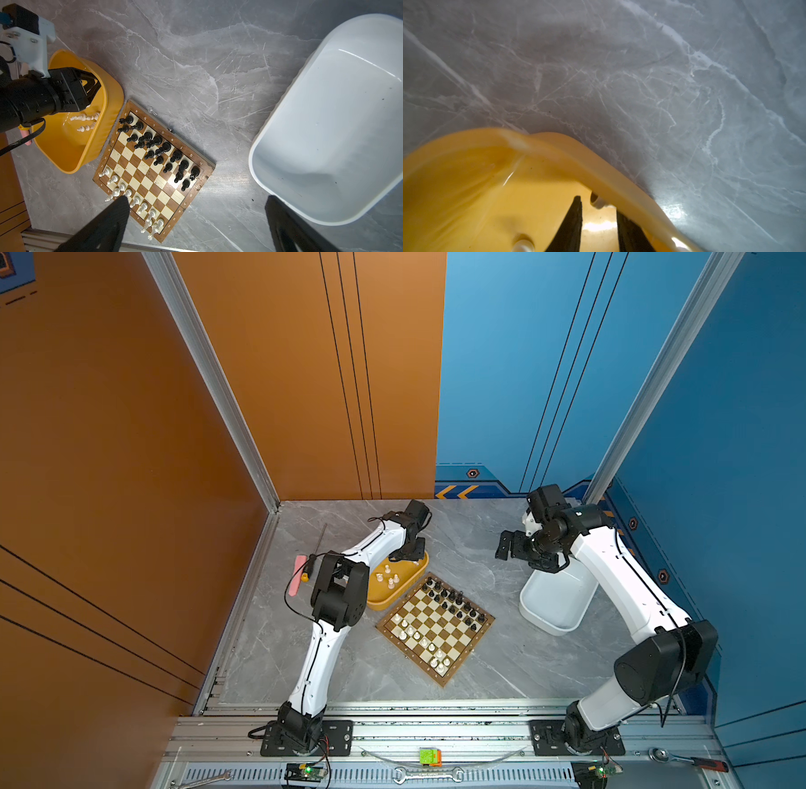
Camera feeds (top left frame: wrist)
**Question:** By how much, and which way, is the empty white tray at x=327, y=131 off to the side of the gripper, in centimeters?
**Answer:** 22.4 to the right

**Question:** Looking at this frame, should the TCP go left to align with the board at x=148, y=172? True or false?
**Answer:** True

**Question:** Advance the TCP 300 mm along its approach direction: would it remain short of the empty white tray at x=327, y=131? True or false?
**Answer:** False

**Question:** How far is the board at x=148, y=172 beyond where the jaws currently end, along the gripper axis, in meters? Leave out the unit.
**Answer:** 0.185

